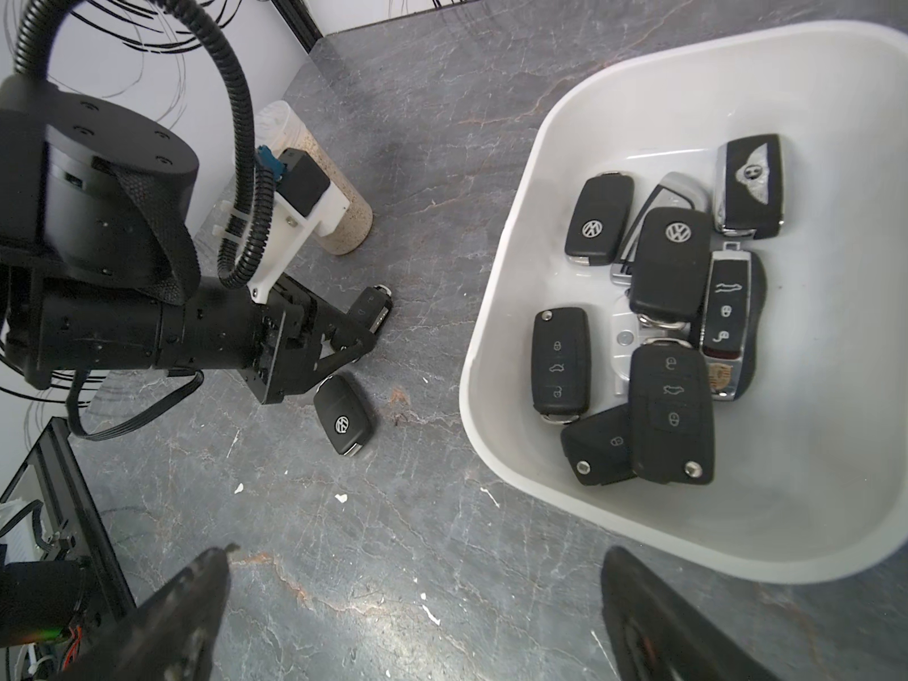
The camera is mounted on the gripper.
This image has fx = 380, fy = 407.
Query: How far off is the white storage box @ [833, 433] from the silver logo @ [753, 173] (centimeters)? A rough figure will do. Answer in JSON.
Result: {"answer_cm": 13}
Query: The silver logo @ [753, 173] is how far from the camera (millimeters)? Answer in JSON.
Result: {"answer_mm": 215}
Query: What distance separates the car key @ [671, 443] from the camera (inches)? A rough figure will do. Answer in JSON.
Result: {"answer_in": 7}
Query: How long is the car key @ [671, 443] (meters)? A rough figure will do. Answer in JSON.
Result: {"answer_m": 0.07}
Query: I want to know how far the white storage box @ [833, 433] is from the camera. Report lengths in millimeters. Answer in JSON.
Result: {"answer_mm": 175}
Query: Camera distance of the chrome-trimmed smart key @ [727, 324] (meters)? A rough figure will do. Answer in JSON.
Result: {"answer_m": 0.20}
